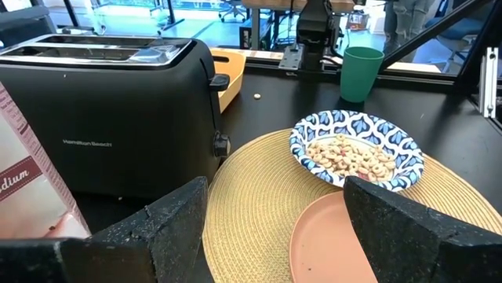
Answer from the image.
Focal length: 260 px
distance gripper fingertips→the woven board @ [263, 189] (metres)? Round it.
About 0.25 m.

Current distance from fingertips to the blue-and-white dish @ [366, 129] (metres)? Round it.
About 0.37 m.

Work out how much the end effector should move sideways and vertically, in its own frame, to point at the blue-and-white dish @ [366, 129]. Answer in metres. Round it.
Right 0.18 m; down 0.07 m.

